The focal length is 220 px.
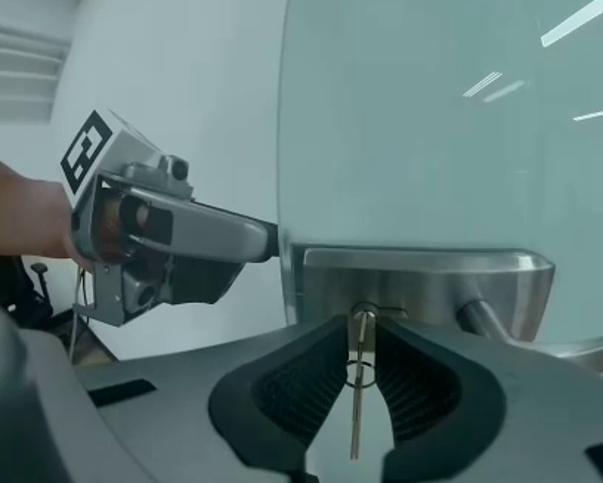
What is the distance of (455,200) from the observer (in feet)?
0.35

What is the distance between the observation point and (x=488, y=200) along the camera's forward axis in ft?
0.33

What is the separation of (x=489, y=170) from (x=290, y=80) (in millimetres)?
137

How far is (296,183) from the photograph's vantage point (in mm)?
138

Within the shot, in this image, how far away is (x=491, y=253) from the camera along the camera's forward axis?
0.353 ft

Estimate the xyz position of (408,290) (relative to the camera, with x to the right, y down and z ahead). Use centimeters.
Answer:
(6.4, 3.2, 12.6)

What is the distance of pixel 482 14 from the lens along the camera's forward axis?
63 mm

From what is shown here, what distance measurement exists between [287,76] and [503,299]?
7.99 inches

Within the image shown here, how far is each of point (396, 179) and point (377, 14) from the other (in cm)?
10.9

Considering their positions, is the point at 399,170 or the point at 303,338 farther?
the point at 399,170

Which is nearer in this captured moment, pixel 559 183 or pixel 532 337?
pixel 559 183

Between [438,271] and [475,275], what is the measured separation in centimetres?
2.5

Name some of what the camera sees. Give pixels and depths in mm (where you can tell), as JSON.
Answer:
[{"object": "slim silver metal key", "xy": [356, 403]}, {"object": "brushed steel lock plate", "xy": [429, 278], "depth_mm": 120}, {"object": "frosted glass door", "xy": [504, 76]}, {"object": "curved steel lever handle", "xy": [577, 347]}, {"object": "round keyhole", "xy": [365, 309], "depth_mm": 137}]

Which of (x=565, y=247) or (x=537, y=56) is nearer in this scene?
(x=537, y=56)

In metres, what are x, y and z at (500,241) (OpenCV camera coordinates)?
(0.121, 0.005, 0.103)

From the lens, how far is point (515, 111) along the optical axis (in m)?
0.08

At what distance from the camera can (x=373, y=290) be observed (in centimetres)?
13.4

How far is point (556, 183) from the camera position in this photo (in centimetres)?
7.9
